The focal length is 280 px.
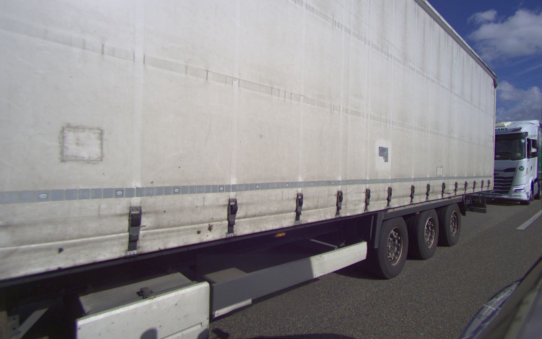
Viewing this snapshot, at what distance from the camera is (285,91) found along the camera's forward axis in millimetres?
2293

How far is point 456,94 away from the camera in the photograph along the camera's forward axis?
204 inches

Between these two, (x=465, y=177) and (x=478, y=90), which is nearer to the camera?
(x=465, y=177)

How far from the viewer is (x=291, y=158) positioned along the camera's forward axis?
2.42 m

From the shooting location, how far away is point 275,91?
230 centimetres

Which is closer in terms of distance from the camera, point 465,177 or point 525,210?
point 465,177

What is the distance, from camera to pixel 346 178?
2.88 metres

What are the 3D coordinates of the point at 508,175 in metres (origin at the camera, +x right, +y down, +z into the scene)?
(10.57, 0.37, 12.27)

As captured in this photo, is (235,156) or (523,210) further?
(523,210)

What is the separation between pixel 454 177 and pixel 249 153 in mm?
5031

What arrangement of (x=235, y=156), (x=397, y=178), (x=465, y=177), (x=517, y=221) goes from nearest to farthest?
(x=235, y=156), (x=397, y=178), (x=465, y=177), (x=517, y=221)

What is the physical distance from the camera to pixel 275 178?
7.34 ft

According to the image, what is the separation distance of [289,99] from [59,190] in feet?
5.56

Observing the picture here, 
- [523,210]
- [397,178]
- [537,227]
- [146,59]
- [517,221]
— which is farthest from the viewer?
[523,210]

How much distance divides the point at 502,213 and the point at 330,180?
10403mm

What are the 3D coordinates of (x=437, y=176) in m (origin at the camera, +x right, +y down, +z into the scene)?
(2.91, 0.18, 4.80)

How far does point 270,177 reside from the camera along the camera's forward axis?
85.1 inches

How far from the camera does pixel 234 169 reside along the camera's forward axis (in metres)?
1.92

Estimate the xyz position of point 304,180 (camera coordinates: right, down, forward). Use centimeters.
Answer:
(34, 12, 256)

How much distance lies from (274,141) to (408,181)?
9.61 feet

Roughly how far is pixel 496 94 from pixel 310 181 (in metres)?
7.77

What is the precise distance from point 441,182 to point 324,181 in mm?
2849

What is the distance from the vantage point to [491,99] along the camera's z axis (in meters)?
7.11
